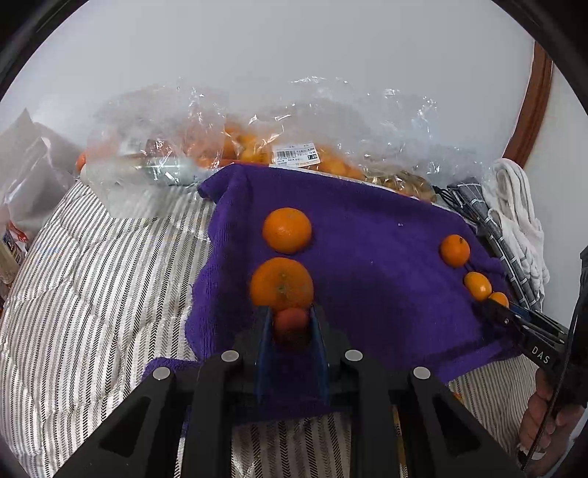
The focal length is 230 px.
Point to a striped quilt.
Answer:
[92,276]

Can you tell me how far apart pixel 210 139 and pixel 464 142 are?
1.550ft

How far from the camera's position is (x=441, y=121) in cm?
30.0

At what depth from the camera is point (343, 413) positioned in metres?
0.114

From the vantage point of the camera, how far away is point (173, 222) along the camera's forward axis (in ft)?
0.624

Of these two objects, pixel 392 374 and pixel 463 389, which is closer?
pixel 392 374

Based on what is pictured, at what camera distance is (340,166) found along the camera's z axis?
27.8 cm

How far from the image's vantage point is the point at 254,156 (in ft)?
0.836

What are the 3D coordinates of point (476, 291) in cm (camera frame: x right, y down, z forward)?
(21.2, 4.1, 19.2)

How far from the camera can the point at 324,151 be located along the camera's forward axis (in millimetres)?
278

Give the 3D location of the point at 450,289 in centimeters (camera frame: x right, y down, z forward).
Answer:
(17.7, 3.7, 20.5)

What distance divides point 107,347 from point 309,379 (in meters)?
0.134

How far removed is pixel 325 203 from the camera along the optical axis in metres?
0.232

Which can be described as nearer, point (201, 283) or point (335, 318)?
point (201, 283)

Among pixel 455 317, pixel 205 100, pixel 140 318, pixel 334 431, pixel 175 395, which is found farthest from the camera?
pixel 205 100

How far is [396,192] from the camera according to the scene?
25.0 cm

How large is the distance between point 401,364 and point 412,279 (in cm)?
9.4

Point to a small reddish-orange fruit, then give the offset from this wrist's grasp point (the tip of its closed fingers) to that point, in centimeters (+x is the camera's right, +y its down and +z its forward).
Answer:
(291,324), offset (0.1, -0.1, -2.3)
